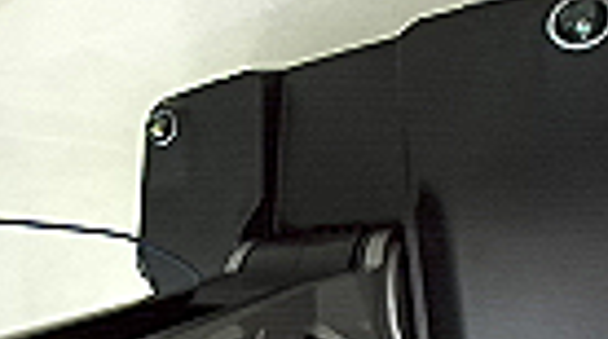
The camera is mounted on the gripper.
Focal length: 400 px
From where the picture was taken, the point at x=213, y=336 is about 0.190 m away.
As the crow flies, the point at x=544, y=77 to the point at x=416, y=151 is 0.141 m.
Measured in 3D, the distance from the point at x=213, y=336 to the point at x=125, y=319 is 0.086 m.
The distance from the camera to the point at x=500, y=310 comes out to 0.362 m.
